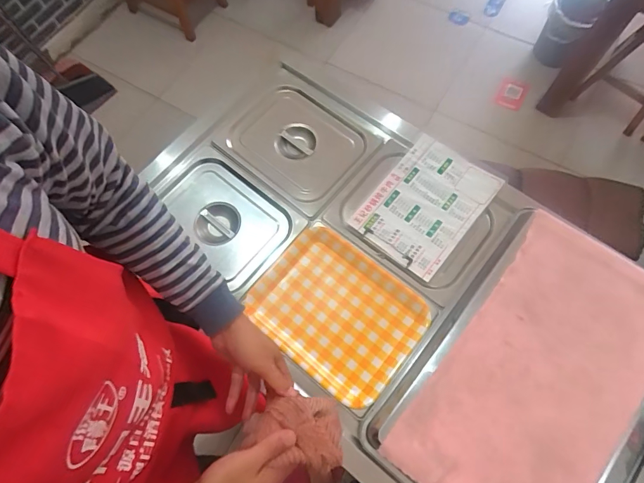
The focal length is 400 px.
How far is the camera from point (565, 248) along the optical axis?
782 mm

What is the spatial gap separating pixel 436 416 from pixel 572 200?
3.037 ft

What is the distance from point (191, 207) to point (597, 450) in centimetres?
89.6

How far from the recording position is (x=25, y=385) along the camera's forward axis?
23.6cm

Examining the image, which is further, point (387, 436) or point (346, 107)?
point (346, 107)

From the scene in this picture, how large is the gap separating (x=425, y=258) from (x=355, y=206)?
0.624ft

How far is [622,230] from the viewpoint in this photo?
1166mm

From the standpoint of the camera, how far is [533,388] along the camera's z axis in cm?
67.9

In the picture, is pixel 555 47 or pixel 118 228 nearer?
pixel 118 228

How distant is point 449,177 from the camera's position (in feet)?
2.963

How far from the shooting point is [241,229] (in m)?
0.889

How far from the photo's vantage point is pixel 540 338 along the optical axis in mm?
715

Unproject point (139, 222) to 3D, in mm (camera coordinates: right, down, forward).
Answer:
(-225, -23, 491)

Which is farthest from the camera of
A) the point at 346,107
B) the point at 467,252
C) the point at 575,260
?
the point at 346,107

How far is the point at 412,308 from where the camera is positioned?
811 mm

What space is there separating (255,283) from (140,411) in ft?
1.420

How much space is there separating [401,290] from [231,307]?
0.394 meters

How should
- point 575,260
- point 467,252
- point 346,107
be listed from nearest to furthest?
point 575,260 → point 467,252 → point 346,107

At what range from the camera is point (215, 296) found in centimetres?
55.0

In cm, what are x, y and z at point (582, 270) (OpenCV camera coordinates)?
(50.0, 5.7, 76.6)

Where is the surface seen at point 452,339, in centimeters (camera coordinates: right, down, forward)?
(23.7, 17.8, 72.5)

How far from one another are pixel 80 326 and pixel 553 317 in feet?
2.450

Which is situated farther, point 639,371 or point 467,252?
point 467,252
